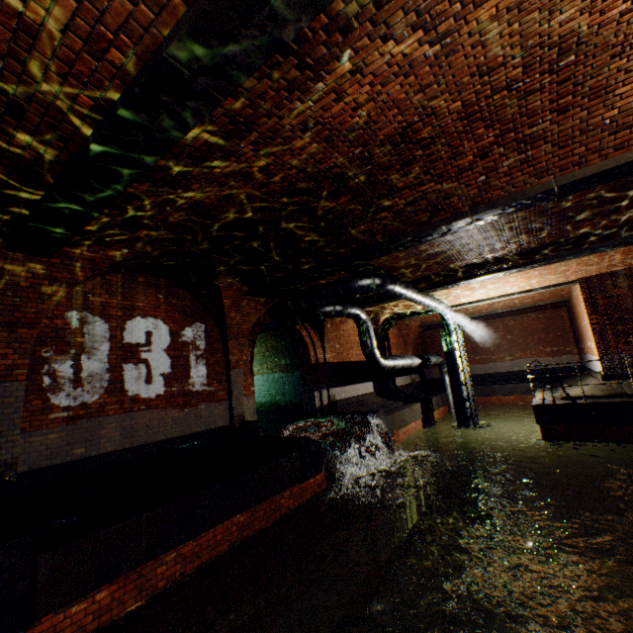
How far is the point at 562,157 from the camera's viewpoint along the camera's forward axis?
468 centimetres

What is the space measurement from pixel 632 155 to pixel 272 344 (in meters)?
12.8

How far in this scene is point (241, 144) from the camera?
3.83 m

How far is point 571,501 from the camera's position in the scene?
10.4 meters

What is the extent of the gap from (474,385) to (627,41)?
71.1 ft

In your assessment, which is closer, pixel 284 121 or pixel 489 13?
pixel 489 13

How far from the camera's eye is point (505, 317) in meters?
22.5

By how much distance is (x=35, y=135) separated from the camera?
3268mm

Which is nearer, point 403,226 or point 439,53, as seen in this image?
point 439,53

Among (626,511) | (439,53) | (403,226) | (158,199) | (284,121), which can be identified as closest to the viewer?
(439,53)

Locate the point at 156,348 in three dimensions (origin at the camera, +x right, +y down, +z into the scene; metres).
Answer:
(-3.97, 0.80, 7.87)

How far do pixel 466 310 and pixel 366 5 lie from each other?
1836 cm

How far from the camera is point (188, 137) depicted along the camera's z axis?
347 cm

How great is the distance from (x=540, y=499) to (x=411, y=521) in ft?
21.9

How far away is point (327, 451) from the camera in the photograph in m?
8.78

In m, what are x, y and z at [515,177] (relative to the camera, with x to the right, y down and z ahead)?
(3.18, -2.22, 5.05)

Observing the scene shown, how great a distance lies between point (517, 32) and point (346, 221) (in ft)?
11.5

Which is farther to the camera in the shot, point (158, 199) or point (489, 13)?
point (158, 199)

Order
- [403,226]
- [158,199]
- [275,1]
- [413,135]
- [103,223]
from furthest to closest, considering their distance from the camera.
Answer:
1. [403,226]
2. [103,223]
3. [158,199]
4. [413,135]
5. [275,1]

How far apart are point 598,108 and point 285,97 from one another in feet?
13.0

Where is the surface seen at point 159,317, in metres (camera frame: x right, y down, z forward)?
(-4.00, 0.04, 8.08)

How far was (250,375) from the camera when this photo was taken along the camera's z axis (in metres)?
10.2

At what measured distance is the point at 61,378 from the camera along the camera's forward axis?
623cm
